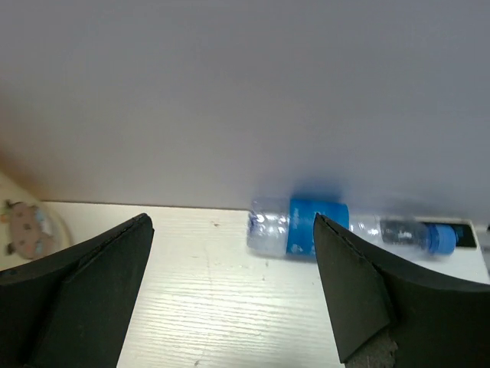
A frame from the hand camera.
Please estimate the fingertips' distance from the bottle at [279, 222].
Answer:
18.6 centimetres
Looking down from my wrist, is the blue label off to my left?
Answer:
No
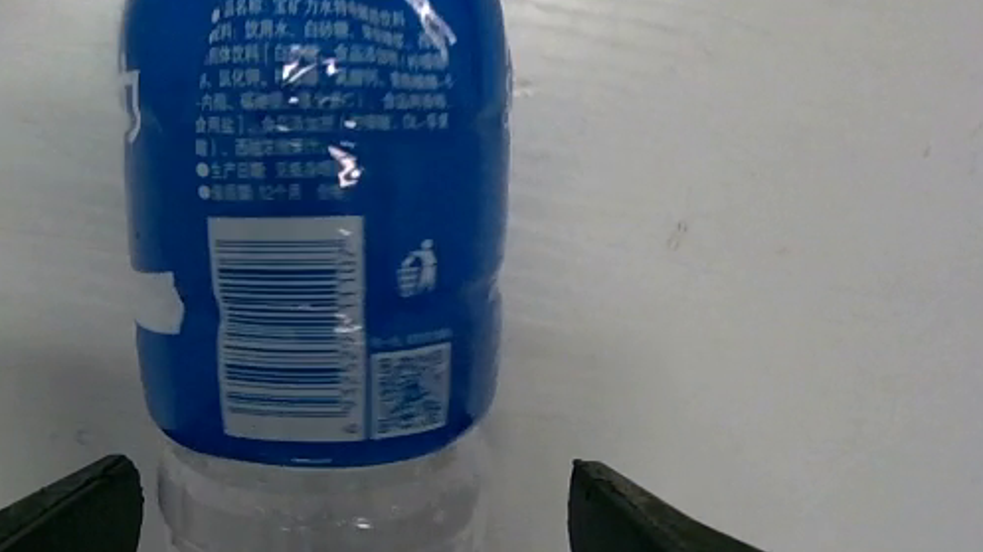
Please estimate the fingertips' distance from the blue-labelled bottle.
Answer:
7.3 centimetres
